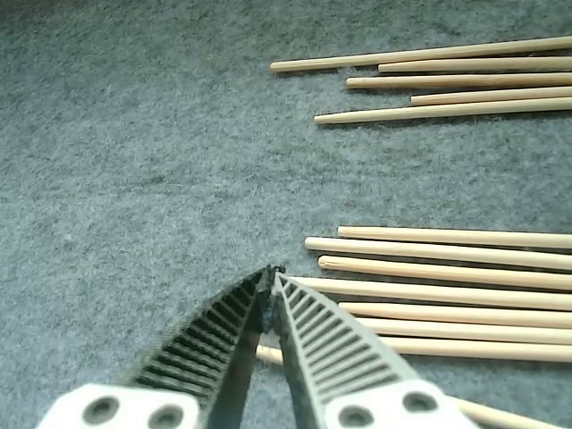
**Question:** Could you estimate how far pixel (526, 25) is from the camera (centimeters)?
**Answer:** 21.7 centimeters

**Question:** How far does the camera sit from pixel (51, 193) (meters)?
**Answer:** 0.246 meters

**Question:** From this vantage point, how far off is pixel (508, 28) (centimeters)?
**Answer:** 21.9 centimeters

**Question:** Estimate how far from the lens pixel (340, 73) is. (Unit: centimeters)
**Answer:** 23.2 centimeters

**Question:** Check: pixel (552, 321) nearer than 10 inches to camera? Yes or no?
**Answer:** Yes

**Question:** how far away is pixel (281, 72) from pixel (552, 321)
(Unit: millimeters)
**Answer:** 187 millimeters

